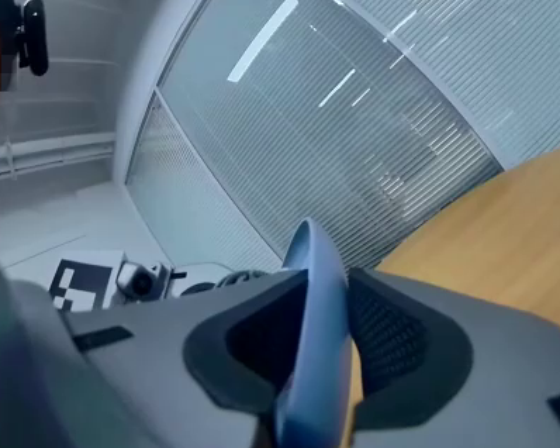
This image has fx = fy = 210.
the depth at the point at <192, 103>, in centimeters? 112.6 centimeters
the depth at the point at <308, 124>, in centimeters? 81.8 centimeters
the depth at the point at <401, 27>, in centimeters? 45.9 centimeters
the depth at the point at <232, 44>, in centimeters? 84.6 centimeters
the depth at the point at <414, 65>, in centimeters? 49.5 centimeters
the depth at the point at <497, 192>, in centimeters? 40.1 centimeters
